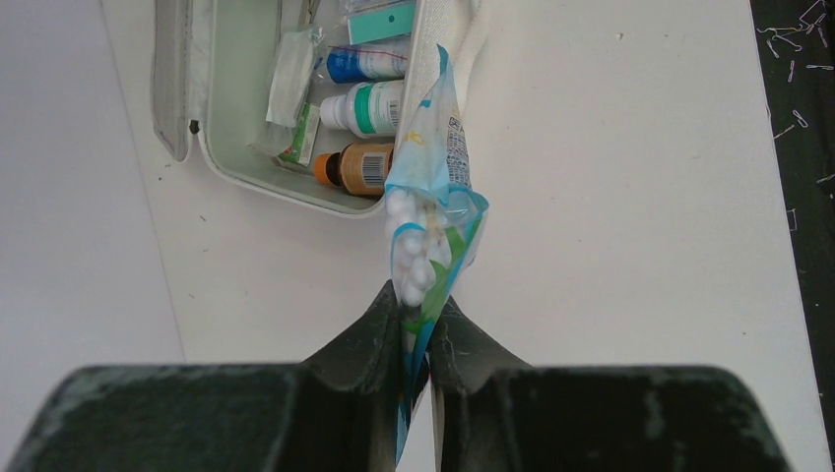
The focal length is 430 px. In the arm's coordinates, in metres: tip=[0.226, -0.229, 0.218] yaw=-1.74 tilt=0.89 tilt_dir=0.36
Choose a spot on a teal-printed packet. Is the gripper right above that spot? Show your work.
Teal-printed packet: pixel (436, 210)
Going straight down, the gripper lands at: (559, 229)
Gap right in the image ≈ 0.016 m (as if seen from straight overhead; perspective puts the point's pixel left of the landing spot)
Gap up in the image ≈ 0.028 m
Image right, in the arm's axes = (cos(yaw), sin(yaw)) = (cos(-1.74), sin(-1.74)) = (-0.168, -0.986)
Image up, in the arm's axes = (-sin(yaw), cos(yaw)) = (0.986, -0.168)
Move = gap right × image right + gap up × image up = 0.016 × (-0.168, -0.986) + 0.028 × (0.986, -0.168) = (0.025, -0.020) m
Target = tip + move = (0.226, -0.229) + (0.025, -0.020) = (0.251, -0.249) m
Distance to move = √(0.025² + (-0.020)²) = 0.032 m
Lined up (within 0.02 m)? 0.032 ≥ 0.02, so no
